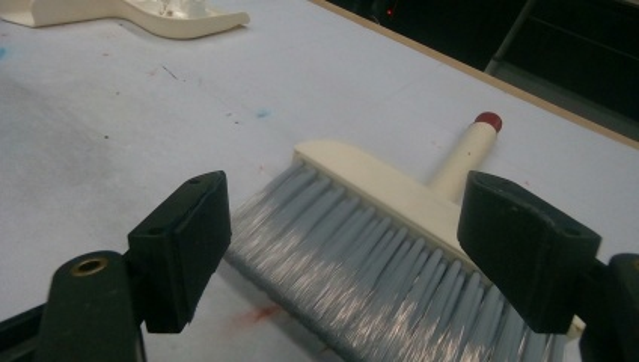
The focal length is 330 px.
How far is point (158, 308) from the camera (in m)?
0.069
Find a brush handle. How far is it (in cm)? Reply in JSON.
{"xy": [469, 154], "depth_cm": 22.6}
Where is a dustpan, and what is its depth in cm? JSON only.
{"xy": [178, 18], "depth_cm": 29.0}
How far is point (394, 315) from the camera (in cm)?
13.3
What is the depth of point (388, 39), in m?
0.425
